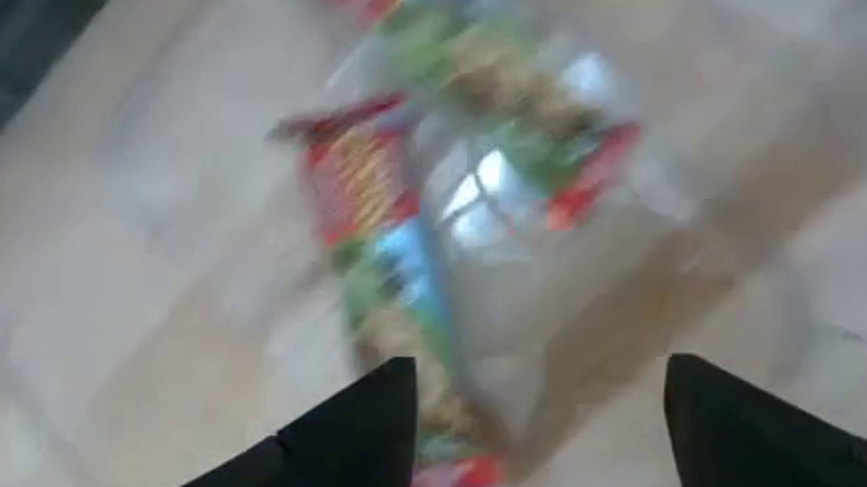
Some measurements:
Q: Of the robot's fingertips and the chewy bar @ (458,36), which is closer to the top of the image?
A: the chewy bar @ (458,36)
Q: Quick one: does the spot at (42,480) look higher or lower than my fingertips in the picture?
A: lower
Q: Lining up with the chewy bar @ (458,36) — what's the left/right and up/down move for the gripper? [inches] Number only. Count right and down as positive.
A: [-0.8, -2.3]
